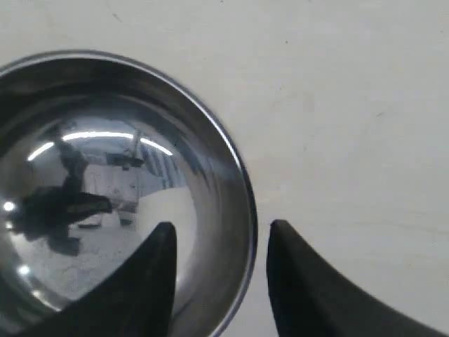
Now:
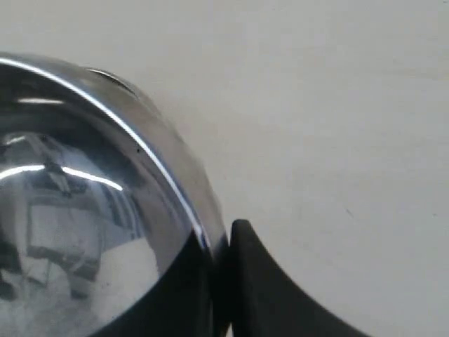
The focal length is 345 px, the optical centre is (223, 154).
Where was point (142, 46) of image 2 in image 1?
out of view
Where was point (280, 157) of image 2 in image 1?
out of view
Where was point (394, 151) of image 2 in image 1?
out of view
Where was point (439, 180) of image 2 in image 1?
out of view
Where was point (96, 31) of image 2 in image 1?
out of view
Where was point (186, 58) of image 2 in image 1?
out of view
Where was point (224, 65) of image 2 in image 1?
out of view
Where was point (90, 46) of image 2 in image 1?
out of view
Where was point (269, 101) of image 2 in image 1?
out of view
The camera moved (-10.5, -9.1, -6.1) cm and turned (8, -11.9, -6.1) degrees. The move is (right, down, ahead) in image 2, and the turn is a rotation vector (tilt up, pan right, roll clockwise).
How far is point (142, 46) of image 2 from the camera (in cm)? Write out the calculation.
In image 1: out of view, so can't triangulate
Estimated depth ≈ 32.2 cm
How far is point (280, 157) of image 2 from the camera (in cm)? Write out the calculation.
In image 1: out of view, so can't triangulate
Estimated depth ≈ 28.4 cm
